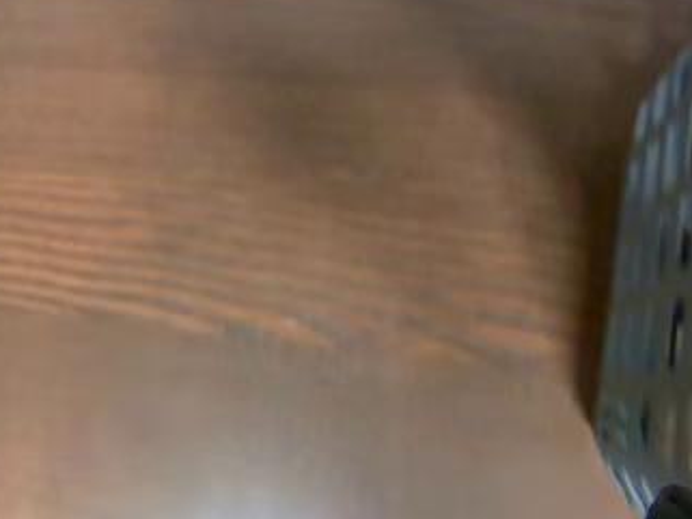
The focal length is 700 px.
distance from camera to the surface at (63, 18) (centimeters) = 39.7
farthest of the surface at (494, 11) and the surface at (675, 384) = surface at (494, 11)
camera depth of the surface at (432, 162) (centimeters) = 39.2
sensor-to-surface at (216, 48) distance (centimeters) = 39.8
